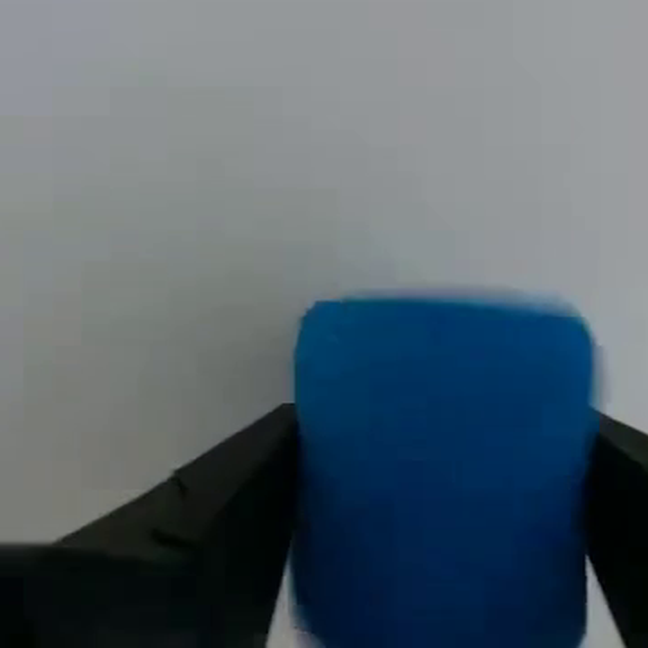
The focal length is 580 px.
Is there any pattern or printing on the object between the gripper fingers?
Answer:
No, the side in view looks plain, with no visible pattern or printing.
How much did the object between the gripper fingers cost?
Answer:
Can't tell from the photo.
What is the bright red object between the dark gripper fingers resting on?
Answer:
The object between the fingers is blue, not red, and what it rests on isn't clear.
